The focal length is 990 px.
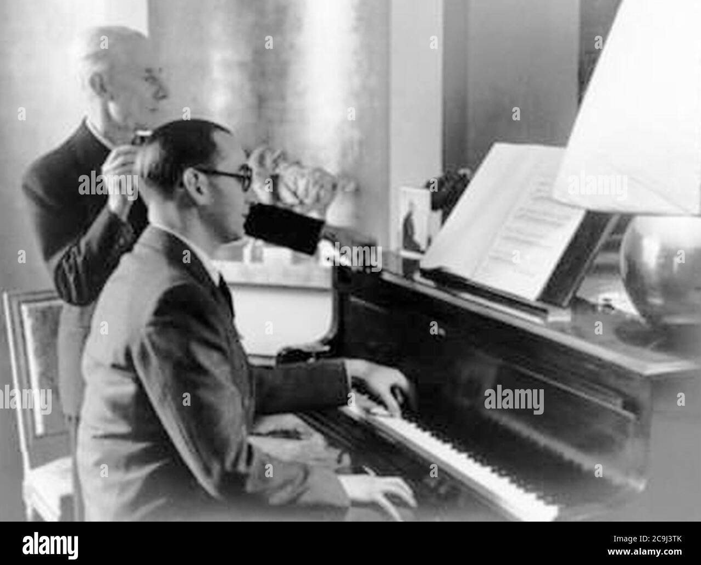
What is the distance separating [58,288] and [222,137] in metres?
0.39

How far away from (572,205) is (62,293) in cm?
89

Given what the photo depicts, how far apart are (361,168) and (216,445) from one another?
57 cm

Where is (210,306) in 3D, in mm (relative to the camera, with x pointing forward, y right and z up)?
(1658, -234, -41)

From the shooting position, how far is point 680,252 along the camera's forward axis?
4.68ft

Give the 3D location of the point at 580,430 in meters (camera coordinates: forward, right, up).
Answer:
(1.47, 0.34, -0.22)

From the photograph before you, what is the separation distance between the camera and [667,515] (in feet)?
5.02

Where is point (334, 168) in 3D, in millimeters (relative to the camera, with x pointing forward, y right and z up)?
(1833, -29, 211)

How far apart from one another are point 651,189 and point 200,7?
86cm

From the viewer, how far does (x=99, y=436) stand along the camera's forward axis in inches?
67.5

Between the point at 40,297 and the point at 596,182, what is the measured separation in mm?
983

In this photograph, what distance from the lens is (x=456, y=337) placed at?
166 centimetres

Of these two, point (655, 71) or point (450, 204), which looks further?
point (450, 204)

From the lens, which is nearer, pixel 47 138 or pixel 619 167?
pixel 619 167

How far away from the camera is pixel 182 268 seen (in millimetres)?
1640

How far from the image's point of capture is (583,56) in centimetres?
184

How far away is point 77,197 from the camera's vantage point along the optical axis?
1717mm

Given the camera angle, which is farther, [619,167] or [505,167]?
[505,167]

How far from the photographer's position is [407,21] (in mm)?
1810

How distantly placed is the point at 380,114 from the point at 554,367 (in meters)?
0.61

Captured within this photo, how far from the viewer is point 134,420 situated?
1.65 m
